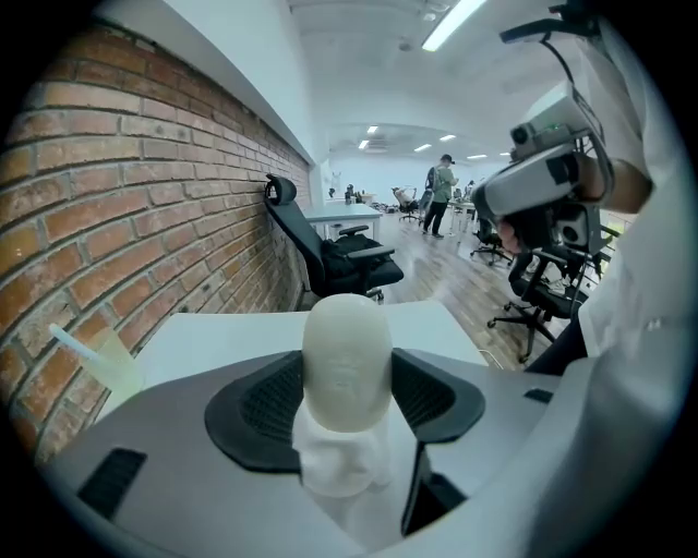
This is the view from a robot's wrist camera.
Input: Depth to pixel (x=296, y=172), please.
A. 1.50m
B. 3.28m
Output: A.
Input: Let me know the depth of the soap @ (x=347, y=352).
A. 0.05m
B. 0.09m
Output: B.
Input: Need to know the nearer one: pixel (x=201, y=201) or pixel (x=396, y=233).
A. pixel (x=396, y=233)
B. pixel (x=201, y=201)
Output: B.
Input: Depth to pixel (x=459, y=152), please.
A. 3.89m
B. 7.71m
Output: A.
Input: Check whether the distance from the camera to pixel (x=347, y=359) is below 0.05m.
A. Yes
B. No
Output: B.
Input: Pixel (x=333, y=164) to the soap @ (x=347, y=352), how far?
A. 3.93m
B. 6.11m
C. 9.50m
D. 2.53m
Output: B.
